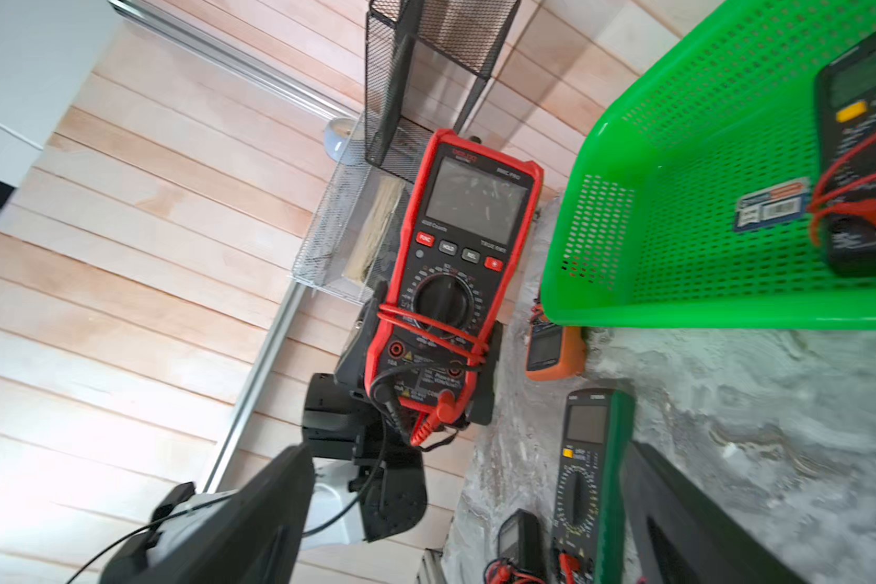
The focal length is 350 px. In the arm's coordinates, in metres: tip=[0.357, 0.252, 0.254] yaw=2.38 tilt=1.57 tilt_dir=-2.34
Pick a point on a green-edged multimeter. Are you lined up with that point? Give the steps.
Green-edged multimeter: pixel (589, 515)
Going straight down, the gripper lands: right of the image
Offset right in the image ~ -0.185 m
Offset up in the image ~ 0.141 m
Image right, in the arm's axes = (cos(yaw), sin(yaw)) = (cos(2.38), sin(2.38)) = (-0.724, 0.690)
Image up, in the arm's axes = (-sin(yaw), cos(yaw)) = (-0.690, -0.724)
Move = offset right * image right + offset up * image up = -0.185 * (-0.724, 0.690) + 0.141 * (-0.690, -0.724) = (0.037, -0.230) m
Target = tip + move = (0.357, 0.252) + (0.037, -0.230) = (0.394, 0.022) m
Distance to move = sqrt(0.037**2 + (-0.230)**2) = 0.233 m
Lined up (within 0.02 m)? 0.233 >= 0.02, so no
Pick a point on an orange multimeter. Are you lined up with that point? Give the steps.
Orange multimeter: pixel (558, 350)
Going straight down, the gripper lands: right of the image
Offset right in the image ~ -0.136 m
Offset up in the image ~ 0.303 m
Image right, in the arm's axes = (cos(yaw), sin(yaw)) = (cos(2.38), sin(2.38)) = (-0.724, 0.690)
Image up, in the arm's axes = (-sin(yaw), cos(yaw)) = (-0.690, -0.724)
Move = offset right * image right + offset up * image up = -0.136 * (-0.724, 0.690) + 0.303 * (-0.690, -0.724) = (-0.111, -0.313) m
Target = tip + move = (0.357, 0.252) + (-0.111, -0.313) = (0.246, -0.061) m
Distance to move = sqrt((-0.111)**2 + (-0.313)**2) = 0.332 m
Lined up (within 0.02 m)? 0.332 >= 0.02, so no
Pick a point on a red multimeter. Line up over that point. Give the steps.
Red multimeter: pixel (474, 197)
Going straight down, the gripper lands: right of the image
Offset right in the image ~ 0.027 m (measured in the arm's xy plane; from this camera angle, the point appears left of the landing spot)
Offset up in the image ~ 0.146 m
Image right, in the arm's axes = (cos(yaw), sin(yaw)) = (cos(2.38), sin(2.38)) = (-0.724, 0.690)
Image up, in the arm's axes = (-sin(yaw), cos(yaw)) = (-0.690, -0.724)
Move = offset right * image right + offset up * image up = 0.027 * (-0.724, 0.690) + 0.146 * (-0.690, -0.724) = (-0.120, -0.087) m
Target = tip + move = (0.357, 0.252) + (-0.120, -0.087) = (0.237, 0.165) m
Distance to move = sqrt((-0.120)**2 + (-0.087)**2) = 0.148 m
Lined up before moving (within 0.02 m)? 0.148 >= 0.02, so no
